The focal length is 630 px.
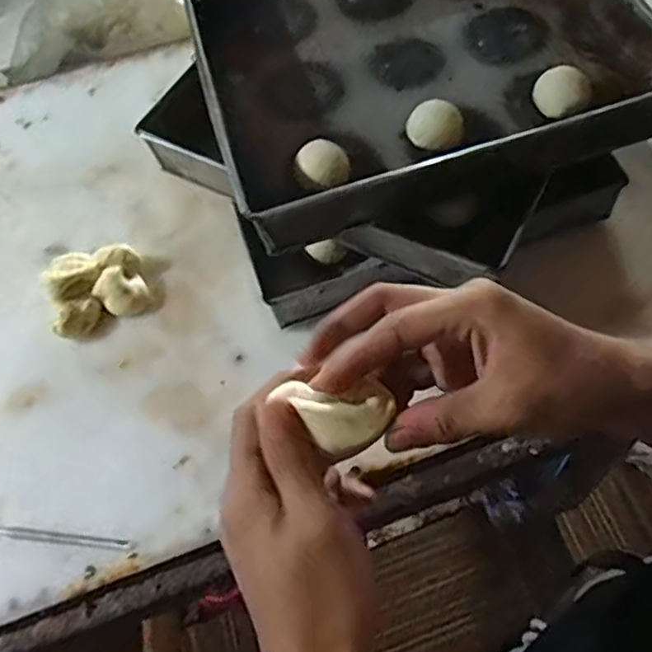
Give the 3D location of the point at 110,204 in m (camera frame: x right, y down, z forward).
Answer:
(-0.274, -0.156, 0.811)

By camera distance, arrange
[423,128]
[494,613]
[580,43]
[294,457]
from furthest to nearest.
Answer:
[494,613] > [580,43] > [423,128] > [294,457]

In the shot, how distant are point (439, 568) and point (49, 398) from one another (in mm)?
954

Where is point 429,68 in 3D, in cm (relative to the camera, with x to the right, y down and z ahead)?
(11.1, -27.8, 64.7)

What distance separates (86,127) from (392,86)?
1.527 ft

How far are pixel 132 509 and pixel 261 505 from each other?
1.241 feet

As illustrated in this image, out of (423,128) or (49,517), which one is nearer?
(423,128)

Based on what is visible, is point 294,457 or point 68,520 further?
point 68,520

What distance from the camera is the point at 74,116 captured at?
0.892m

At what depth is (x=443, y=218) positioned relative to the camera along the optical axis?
65.2 centimetres

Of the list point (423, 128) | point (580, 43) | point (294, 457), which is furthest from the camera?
point (580, 43)

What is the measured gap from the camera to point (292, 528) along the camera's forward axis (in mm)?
300

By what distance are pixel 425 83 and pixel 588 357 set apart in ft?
1.400

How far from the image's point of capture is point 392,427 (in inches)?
12.52

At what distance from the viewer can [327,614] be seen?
0.956 feet

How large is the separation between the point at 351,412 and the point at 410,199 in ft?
1.252

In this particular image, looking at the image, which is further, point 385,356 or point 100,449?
point 100,449

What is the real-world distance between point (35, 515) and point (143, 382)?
15.4 cm

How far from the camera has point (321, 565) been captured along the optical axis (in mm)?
295

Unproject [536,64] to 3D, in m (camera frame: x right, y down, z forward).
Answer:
(0.223, -0.277, 0.625)

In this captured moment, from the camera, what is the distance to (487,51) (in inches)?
25.44

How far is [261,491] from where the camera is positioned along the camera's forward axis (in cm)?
31.3

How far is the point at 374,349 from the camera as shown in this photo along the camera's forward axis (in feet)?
1.058
